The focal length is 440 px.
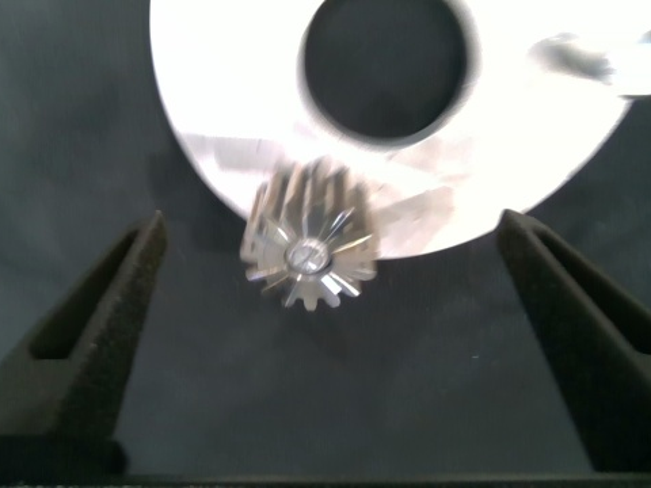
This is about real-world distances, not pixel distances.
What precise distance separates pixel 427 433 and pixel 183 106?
0.205m

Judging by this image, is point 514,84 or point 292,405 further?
point 292,405

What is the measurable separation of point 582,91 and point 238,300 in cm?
14.4

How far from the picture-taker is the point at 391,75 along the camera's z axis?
0.447 feet

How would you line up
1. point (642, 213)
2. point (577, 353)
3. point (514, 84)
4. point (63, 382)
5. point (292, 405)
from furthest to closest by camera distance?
point (292, 405)
point (642, 213)
point (514, 84)
point (577, 353)
point (63, 382)

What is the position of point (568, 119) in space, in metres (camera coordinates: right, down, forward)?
(0.072, -0.037, 0.136)

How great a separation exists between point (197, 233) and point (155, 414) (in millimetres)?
132

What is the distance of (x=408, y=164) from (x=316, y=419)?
156 mm

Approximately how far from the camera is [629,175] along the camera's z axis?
153 millimetres

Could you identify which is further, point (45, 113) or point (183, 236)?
point (183, 236)

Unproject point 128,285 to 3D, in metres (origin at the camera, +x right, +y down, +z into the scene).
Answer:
(-0.043, 0.009, 0.093)

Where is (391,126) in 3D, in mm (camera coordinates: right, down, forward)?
(21, -38, 144)

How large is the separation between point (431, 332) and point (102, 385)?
0.487ft

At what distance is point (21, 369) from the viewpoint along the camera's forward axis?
0.071 metres

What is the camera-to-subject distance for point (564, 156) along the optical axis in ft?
0.467

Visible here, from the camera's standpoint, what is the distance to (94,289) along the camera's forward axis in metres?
0.089

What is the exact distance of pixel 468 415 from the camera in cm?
23.1

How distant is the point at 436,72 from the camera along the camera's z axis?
0.135 m

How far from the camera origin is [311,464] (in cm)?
26.6

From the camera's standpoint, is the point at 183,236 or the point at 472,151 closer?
the point at 472,151

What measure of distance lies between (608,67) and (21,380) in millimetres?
147

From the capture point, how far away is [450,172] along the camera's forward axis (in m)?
0.146

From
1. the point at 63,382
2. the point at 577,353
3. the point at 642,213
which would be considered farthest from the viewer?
the point at 642,213
